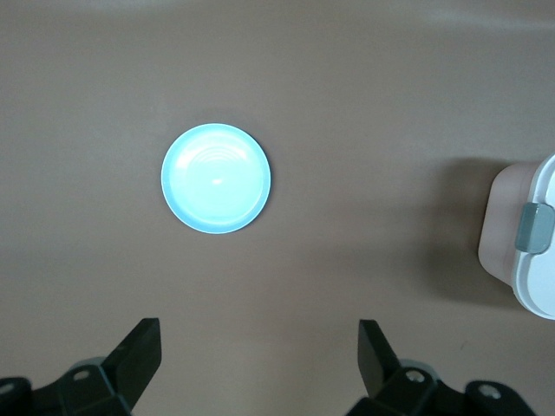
From where this photo was taken, how far away is point (138, 46)?

Along the camera's viewing axis, point (138, 46) is 561 mm out.

Find the distance between point (261, 191) and the blue plate located at (217, 177).

The distance from point (261, 191) to the blue plate located at (217, 177) is 80 mm.

What's the camera depth reading for the blue plate located at (217, 177)?

The blue plate located at (217, 177) lies at roughly 575 mm from the camera.

